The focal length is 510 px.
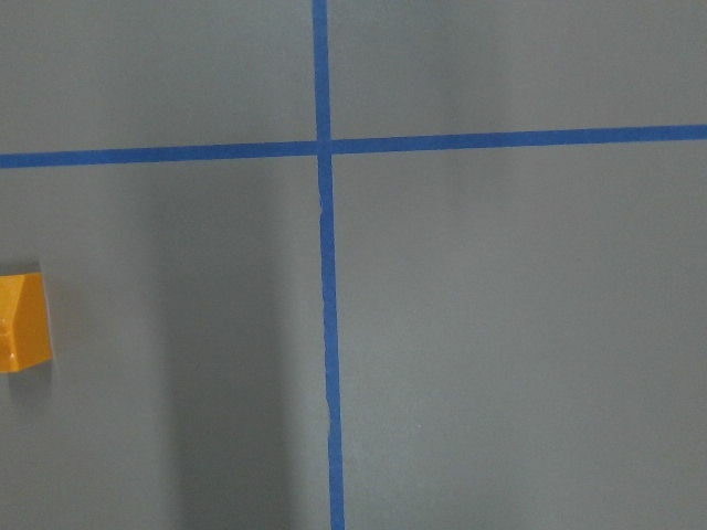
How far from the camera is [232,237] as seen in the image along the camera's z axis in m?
0.36

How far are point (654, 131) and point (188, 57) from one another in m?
0.32

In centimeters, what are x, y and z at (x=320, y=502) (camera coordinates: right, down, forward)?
(-2.5, 17.4, 37.1)

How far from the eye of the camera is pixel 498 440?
14.37 inches

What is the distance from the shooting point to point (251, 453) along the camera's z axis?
1.212 ft

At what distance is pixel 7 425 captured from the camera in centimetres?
37.2

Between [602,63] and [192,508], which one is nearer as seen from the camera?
[602,63]

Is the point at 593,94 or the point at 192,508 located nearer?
the point at 593,94

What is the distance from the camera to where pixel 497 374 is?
0.36 meters

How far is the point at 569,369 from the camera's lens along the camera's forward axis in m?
0.36

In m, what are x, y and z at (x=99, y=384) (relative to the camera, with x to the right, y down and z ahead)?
(-0.184, 0.088, 0.369)

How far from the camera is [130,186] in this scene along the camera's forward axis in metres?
0.36

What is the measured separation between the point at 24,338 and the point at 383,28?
31.9 centimetres

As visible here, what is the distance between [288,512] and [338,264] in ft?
0.61

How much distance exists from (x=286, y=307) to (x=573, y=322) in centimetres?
20.2

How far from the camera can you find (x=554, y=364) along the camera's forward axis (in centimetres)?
36.1

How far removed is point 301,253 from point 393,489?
0.18 m

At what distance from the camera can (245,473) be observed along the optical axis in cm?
37.0

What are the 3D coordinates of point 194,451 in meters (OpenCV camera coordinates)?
(-0.116, 0.136, 0.370)

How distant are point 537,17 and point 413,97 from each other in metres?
0.10
